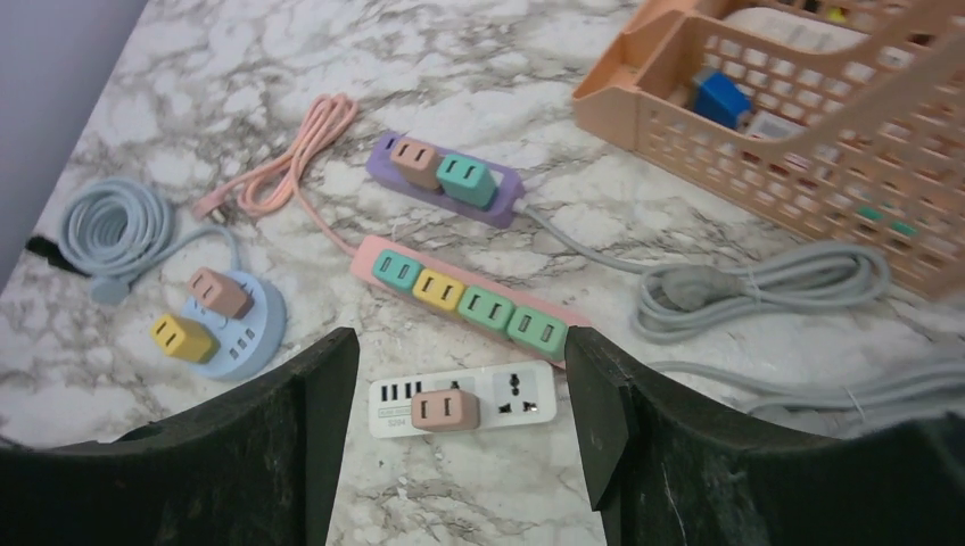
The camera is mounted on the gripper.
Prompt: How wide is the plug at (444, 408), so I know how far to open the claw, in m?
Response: Side to side, the width of the plug at (444, 408) is about 0.030 metres.

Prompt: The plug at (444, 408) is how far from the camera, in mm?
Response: Along the camera's viewing axis, the plug at (444, 408) is 352 millimetres out.

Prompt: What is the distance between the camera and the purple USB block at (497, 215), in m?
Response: The z-distance from the camera to the purple USB block at (497, 215) is 0.442 metres.

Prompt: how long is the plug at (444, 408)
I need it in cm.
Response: From one end to the other, the plug at (444, 408) is roughly 4.9 centimetres.

